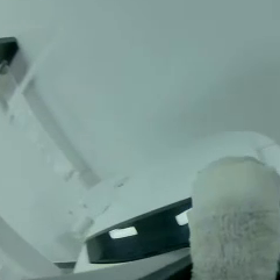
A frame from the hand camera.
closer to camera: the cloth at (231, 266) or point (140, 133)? The cloth at (231, 266).
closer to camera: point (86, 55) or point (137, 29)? Point (137, 29).
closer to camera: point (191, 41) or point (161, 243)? Point (161, 243).
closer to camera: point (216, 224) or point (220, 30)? Point (216, 224).
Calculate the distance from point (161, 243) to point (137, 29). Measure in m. 0.419 m.
